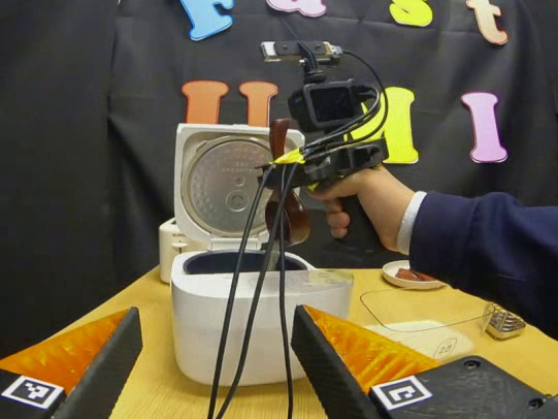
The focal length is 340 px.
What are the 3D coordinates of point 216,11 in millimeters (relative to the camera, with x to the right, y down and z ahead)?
(-204, -803, 965)

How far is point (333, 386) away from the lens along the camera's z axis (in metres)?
0.09

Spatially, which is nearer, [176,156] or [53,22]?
[176,156]

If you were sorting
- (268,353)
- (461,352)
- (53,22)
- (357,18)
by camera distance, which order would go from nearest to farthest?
(268,353)
(461,352)
(53,22)
(357,18)

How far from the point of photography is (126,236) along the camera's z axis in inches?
40.87

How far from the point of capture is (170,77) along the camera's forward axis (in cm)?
99.1

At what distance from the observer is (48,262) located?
0.78 metres

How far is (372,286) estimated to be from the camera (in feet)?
2.62

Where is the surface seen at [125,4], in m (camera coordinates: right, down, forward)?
(-0.554, -0.865, 0.901)

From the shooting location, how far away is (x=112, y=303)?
586mm

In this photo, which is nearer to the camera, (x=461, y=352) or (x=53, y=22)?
(x=461, y=352)

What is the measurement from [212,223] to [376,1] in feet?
3.66

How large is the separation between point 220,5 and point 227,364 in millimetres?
1219

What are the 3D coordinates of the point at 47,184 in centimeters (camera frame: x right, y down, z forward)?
(-64.3, -6.3, 75.4)

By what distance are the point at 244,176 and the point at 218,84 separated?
62.6 cm

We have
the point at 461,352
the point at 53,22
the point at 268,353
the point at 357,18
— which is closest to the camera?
the point at 268,353

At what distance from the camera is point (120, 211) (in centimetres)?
102.7

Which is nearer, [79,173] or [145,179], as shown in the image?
[79,173]

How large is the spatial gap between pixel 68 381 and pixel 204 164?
486 mm

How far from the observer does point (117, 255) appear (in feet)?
3.44

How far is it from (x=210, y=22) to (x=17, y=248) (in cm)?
105.6

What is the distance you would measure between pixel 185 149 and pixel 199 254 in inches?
7.85

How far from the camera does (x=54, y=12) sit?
2.063 feet
